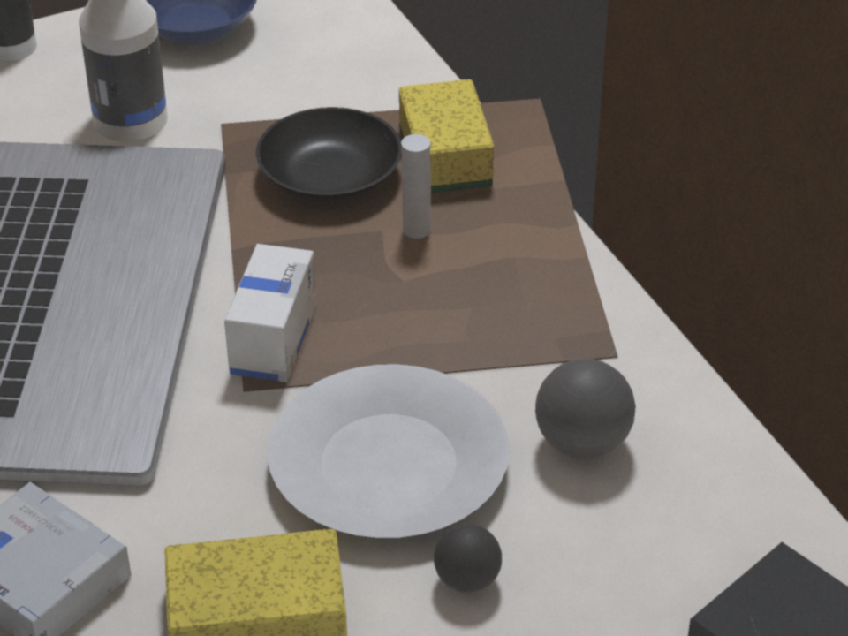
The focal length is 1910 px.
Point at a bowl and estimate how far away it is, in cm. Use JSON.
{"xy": [200, 18], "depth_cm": 167.8}
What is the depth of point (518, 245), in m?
1.447
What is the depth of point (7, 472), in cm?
125.9
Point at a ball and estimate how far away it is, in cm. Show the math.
Location: (585, 408)
Edges: (540, 386), (629, 430)
Apparent size = sqrt((629 - 540)^2 + (430 - 386)^2) = 99 px
Real size: about 6.5 cm
Depth = focal length * real size / apparent size = 1910 * 6.5 / 99 = 125.4 cm
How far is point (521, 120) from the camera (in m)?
1.567
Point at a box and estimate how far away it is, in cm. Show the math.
Location: (270, 313)
Edges: (246, 375), (294, 248)
Apparent size = sqrt((294 - 246)^2 + (375 - 248)^2) = 136 px
Real size: about 9.8 cm
Depth = focal length * real size / apparent size = 1910 * 9.8 / 136 = 137.6 cm
